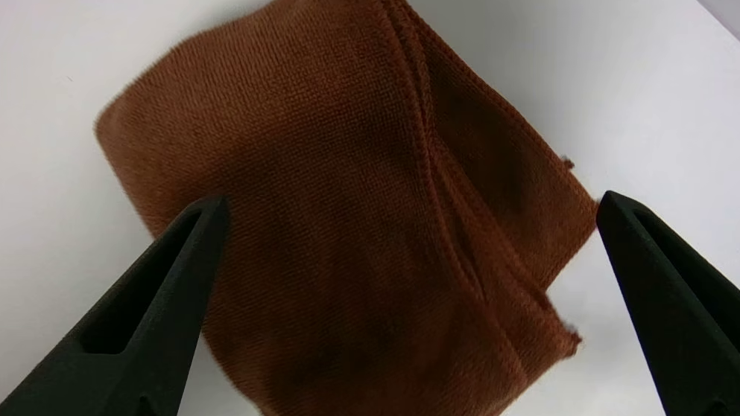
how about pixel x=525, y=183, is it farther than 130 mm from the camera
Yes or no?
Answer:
yes
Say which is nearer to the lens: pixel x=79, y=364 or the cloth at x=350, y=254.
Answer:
pixel x=79, y=364
